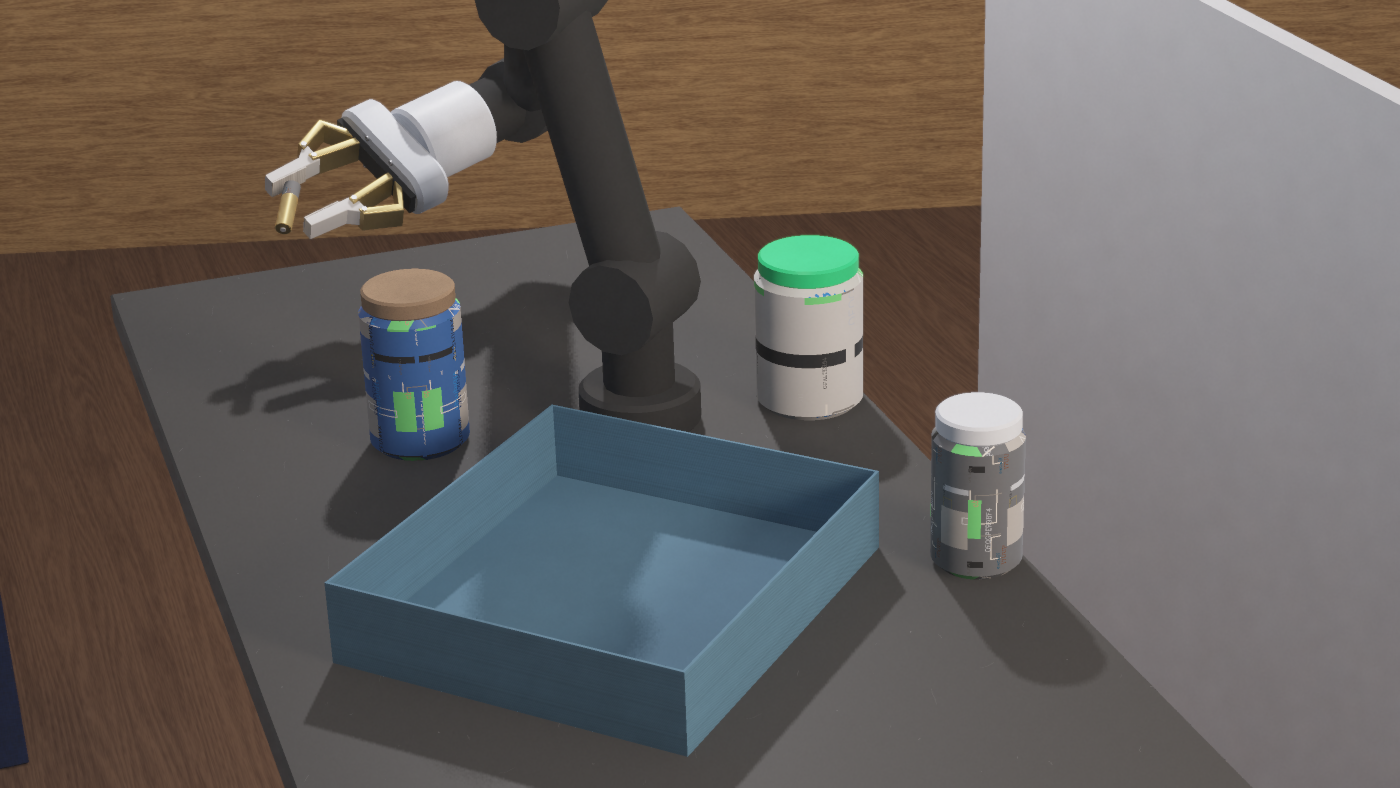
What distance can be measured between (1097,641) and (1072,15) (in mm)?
818

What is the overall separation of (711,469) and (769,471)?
0.049 metres

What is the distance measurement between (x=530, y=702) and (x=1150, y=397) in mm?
880

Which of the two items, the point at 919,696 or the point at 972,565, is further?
the point at 972,565

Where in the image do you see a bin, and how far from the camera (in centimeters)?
(607,575), 182.5 centimeters

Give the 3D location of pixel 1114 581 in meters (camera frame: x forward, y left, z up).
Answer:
(2.475, -0.405, -0.183)

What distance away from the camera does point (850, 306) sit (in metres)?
2.018

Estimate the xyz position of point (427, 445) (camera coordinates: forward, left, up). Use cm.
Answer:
(199.6, 21.5, -4.1)

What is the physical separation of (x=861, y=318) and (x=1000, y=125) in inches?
22.61

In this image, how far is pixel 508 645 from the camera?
1650 millimetres

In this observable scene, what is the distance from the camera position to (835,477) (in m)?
1.848

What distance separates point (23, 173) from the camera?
4.689 metres

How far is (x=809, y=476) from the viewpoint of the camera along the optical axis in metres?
1.858

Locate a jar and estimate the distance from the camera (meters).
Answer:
(809,327), 2.010 meters

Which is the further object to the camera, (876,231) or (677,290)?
(876,231)

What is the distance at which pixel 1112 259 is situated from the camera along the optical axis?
93.01 inches

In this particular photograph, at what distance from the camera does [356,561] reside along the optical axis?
1733 millimetres

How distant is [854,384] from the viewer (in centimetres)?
205.1

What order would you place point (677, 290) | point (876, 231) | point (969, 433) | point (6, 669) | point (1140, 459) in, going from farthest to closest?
point (876, 231)
point (6, 669)
point (1140, 459)
point (677, 290)
point (969, 433)
